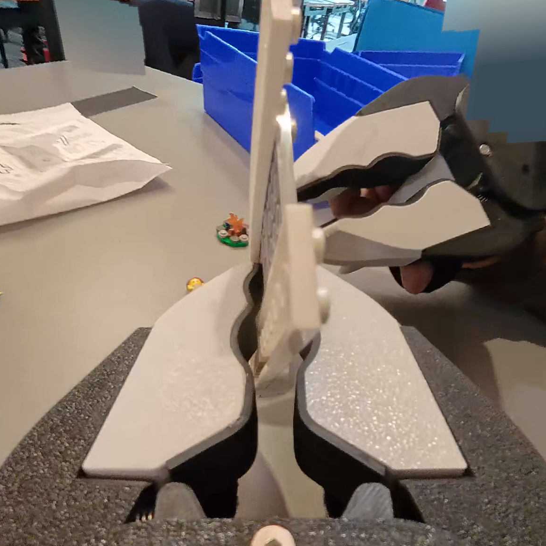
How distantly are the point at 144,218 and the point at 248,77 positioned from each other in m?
0.211

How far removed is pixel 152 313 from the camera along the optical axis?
248 millimetres

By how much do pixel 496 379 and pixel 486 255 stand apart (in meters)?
0.135

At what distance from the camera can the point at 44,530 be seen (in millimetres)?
54

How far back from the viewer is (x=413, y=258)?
16.2cm

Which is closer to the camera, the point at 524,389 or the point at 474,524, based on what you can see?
the point at 474,524

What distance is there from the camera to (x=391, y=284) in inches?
12.61

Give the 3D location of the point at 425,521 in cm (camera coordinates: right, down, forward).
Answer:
(2.3, 3.7, 5.4)

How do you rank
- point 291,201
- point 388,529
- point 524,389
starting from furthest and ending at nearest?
point 524,389, point 291,201, point 388,529

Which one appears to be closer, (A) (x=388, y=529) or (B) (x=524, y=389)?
(A) (x=388, y=529)

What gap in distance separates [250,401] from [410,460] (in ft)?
0.101

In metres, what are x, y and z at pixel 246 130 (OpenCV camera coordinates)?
(-0.031, -0.171, 0.469)

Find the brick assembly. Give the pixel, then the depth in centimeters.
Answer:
(276,154), 8.4 centimeters

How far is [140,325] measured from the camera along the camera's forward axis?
9.40 inches

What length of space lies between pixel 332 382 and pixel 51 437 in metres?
0.054

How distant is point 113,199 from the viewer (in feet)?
1.126

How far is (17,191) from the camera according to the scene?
0.278 meters

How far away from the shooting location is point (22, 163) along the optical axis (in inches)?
14.18
